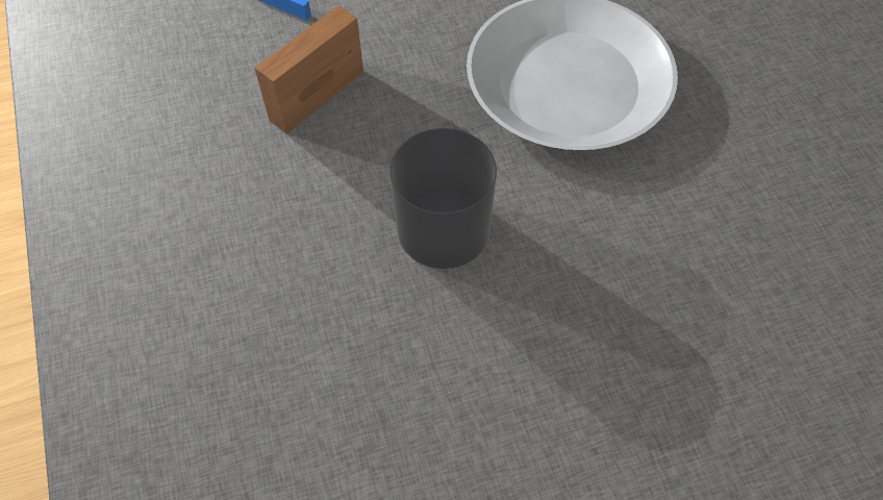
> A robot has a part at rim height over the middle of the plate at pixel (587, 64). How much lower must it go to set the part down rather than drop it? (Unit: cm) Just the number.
2
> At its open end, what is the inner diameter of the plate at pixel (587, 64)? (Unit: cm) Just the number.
19
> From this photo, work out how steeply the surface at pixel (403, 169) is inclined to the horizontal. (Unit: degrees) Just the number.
89
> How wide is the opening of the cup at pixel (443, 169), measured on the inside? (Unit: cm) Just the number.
8
